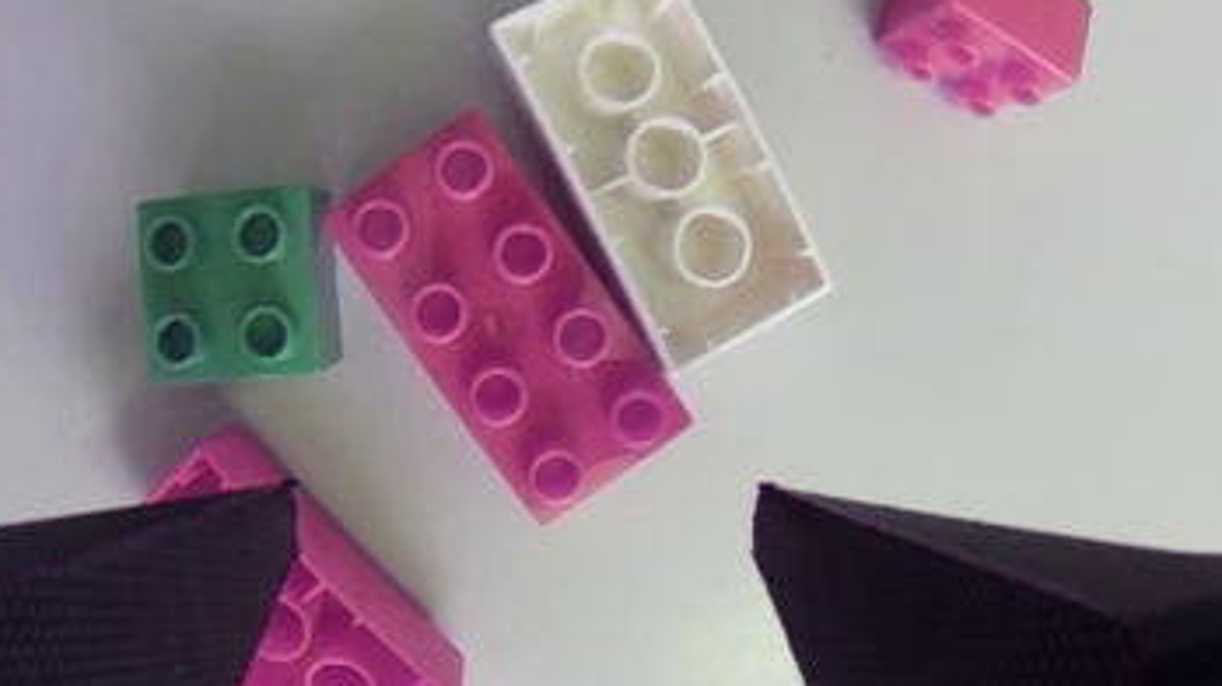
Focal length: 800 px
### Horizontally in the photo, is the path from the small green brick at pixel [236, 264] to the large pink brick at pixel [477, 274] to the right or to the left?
right

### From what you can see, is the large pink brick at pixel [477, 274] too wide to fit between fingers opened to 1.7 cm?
yes

